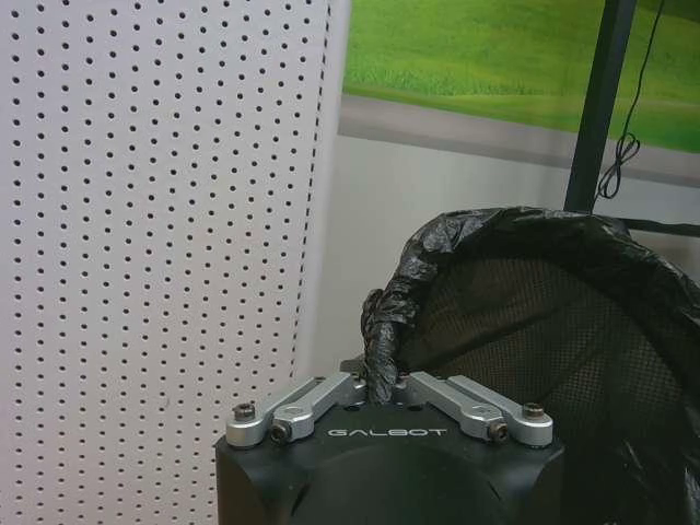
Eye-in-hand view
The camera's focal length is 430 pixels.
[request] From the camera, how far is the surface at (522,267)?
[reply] The surface at (522,267) sits about 285 millimetres away.
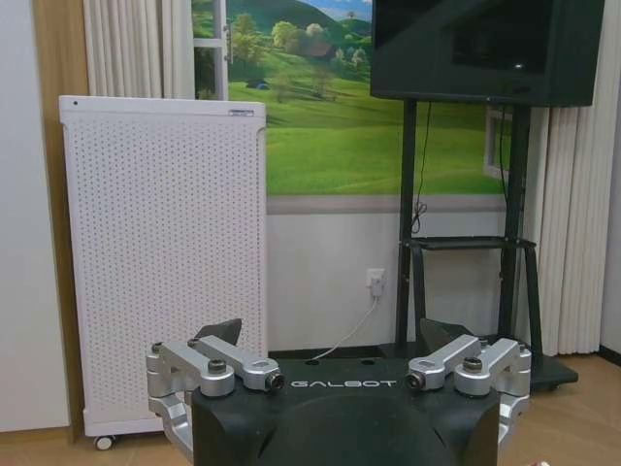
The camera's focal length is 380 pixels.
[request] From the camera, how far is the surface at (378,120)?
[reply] The surface at (378,120) sits about 1691 millimetres away.
